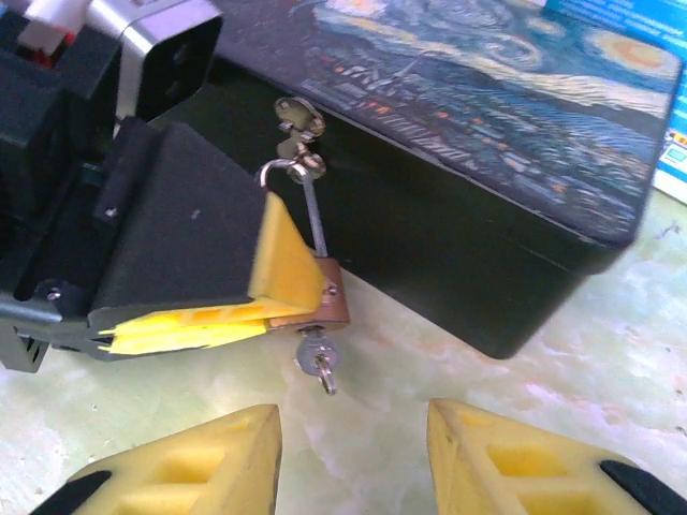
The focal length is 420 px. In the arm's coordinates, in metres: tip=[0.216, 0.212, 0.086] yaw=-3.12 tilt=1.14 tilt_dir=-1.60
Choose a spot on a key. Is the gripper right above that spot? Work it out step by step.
Key: at (315, 358)
Where the gripper would land: (330, 494)
Error right in the image: about -0.008 m
Error up in the image: about 0.036 m
Image right, in the arm's axes = (cos(yaw), sin(yaw)) = (cos(-3.12), sin(-3.12)) = (-1.000, -0.022)
Image up, in the arm's axes = (-sin(yaw), cos(yaw)) = (0.022, -1.000)
Move = error right * image right + error up * image up = -0.008 * (-1.000, -0.022) + 0.036 * (0.022, -1.000) = (0.009, -0.036) m
Target = tip + move = (0.216, 0.212) + (0.009, -0.036) = (0.225, 0.176) m
Distance to move = sqrt(0.009^2 + (-0.036)^2) = 0.037 m
Lined up (within 0.02 m)? 0.037 >= 0.02, so no
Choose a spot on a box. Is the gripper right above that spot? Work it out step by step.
Box: at (483, 140)
Where the gripper would land: (330, 494)
Error right in the image: about 0.048 m
Error up in the image: about 0.098 m
Image right, in the arm's axes = (cos(yaw), sin(yaw)) = (cos(-3.12), sin(-3.12)) = (-1.000, -0.022)
Image up, in the arm's axes = (-sin(yaw), cos(yaw)) = (0.022, -1.000)
Move = error right * image right + error up * image up = 0.048 * (-1.000, -0.022) + 0.098 * (0.022, -1.000) = (-0.046, -0.099) m
Target = tip + move = (0.216, 0.212) + (-0.046, -0.099) = (0.170, 0.113) m
Distance to move = sqrt((-0.046)^2 + (-0.099)^2) = 0.109 m
Lined up (within 0.02 m)? 0.109 >= 0.02, so no
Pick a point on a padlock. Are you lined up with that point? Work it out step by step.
Padlock: at (331, 303)
Where the gripper would land: (330, 494)
Error right in the image: about -0.004 m
Error up in the image: about 0.052 m
Image right, in the arm's axes = (cos(yaw), sin(yaw)) = (cos(-3.12), sin(-3.12)) = (-1.000, -0.022)
Image up, in the arm's axes = (-sin(yaw), cos(yaw)) = (0.022, -1.000)
Move = error right * image right + error up * image up = -0.004 * (-1.000, -0.022) + 0.052 * (0.022, -1.000) = (0.005, -0.052) m
Target = tip + move = (0.216, 0.212) + (0.005, -0.052) = (0.221, 0.160) m
Distance to move = sqrt(0.005^2 + (-0.052)^2) = 0.052 m
Lined up (within 0.02 m)? 0.052 >= 0.02, so no
